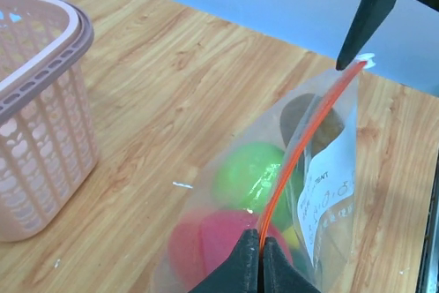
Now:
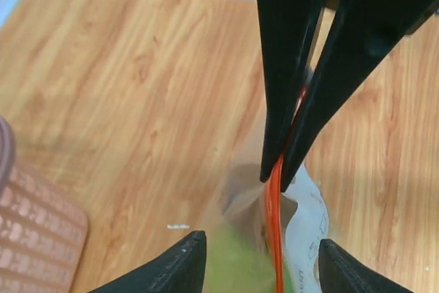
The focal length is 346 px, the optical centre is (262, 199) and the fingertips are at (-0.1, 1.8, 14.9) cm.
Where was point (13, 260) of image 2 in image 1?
[24, 156]
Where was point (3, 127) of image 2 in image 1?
[88, 24]
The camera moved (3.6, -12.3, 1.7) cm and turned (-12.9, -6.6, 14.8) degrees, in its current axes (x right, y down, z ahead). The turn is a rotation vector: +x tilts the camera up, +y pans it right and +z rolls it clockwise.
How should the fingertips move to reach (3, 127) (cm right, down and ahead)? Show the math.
In image 1: (88, 24)
Lens distortion: small
Corrected for the turn = (88, 24) rotated by (12.9, 6.6, -14.8) degrees = (65, -19)
Parallax in y = -19 - 127 = -146 px
Pixels from centre = -19 - 199 = -218 px
Depth = (focal length × move down - pixels from centre × move ahead) / parallax = (346 × (-12.3) - (-218) × 1.7) / (-146) = (-4255.8 - (-370.6)) / (-146) = -3885.2 / (-146) = 26.6 cm
Right of the camera ≈ -20.3 cm
Down from the camera ≈ -5.6 cm
From the fingertips = (right, down, depth) - fingertips = (-20.3, -5.6, 26.6) - (-0.1, 1.8, 14.9) = (-20.2, -7.4, 11.7) cm
If I closed now, would that point be between the fingertips? no
